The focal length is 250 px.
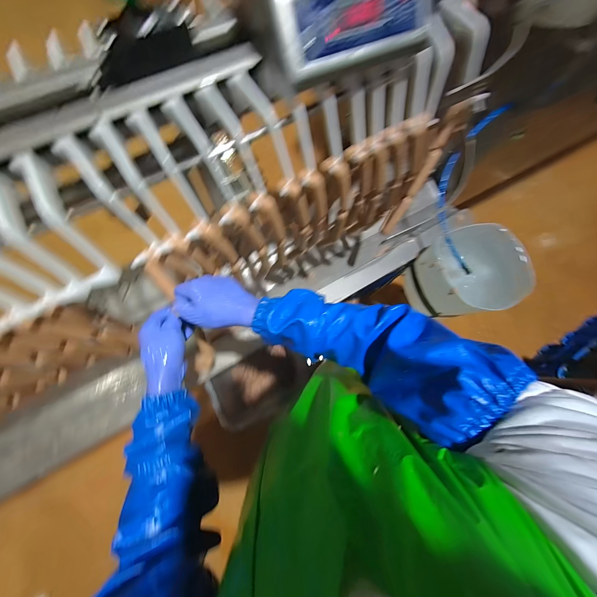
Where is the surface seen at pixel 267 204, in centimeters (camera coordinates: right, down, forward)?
(-5.3, -16.0, 43.5)

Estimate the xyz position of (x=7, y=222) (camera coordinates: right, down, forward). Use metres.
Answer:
(-0.359, -0.094, 0.313)

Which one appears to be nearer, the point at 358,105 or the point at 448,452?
the point at 448,452

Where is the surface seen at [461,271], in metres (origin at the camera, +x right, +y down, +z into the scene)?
(0.532, -0.087, 0.829)

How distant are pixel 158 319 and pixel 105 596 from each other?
0.31 metres

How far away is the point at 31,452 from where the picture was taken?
0.72 metres

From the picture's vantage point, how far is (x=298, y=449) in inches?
12.63

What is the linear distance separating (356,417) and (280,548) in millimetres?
150

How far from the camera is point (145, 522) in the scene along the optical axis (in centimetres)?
30.8

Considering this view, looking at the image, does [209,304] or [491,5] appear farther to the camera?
[491,5]

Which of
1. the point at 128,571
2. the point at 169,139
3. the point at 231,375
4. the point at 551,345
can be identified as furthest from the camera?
the point at 551,345

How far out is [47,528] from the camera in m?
1.20

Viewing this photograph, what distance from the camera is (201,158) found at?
0.36 meters

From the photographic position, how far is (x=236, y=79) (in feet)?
1.23

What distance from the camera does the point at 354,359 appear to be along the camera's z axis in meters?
0.35

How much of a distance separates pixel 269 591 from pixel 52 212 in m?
0.47

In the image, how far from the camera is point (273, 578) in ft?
0.67

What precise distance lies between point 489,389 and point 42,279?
0.56m

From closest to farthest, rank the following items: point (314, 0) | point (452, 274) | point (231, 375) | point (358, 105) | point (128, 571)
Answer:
point (128, 571)
point (314, 0)
point (358, 105)
point (452, 274)
point (231, 375)

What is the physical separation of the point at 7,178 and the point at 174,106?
23.7cm

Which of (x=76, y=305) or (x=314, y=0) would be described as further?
(x=76, y=305)

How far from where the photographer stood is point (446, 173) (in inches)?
31.92

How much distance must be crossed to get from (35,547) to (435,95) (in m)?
2.24
